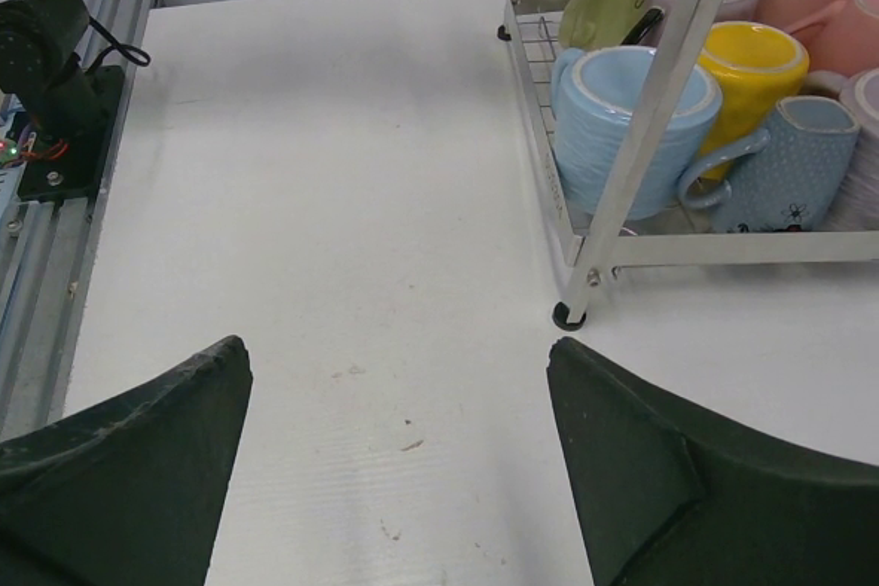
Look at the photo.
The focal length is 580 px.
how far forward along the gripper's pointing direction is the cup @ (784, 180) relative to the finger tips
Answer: 19.3 cm forward.
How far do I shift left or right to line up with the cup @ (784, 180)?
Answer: My estimate is 23.5 cm right.
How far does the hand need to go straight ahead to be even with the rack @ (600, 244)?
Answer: 16.0 cm along the approach axis.
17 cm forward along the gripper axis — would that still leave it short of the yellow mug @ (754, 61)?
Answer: Yes
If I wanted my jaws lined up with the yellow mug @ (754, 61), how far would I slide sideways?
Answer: Estimate: 24.0 cm right.
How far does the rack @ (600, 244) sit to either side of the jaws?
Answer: I'd say 11.9 cm right.
